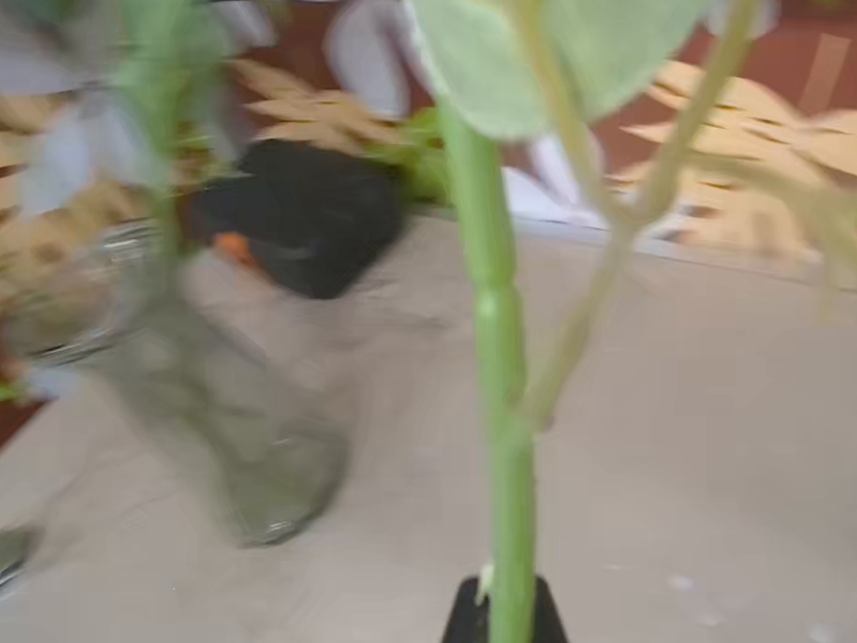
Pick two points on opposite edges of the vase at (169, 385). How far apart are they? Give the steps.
True size: about 22.5 cm
Edges: (61, 266), (301, 529)
Size in the image = sqrt((301 - 61)^2 + (529 - 266)^2) = 356 px
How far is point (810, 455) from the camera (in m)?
0.380
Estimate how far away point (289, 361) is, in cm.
56.9
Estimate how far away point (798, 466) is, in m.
0.377
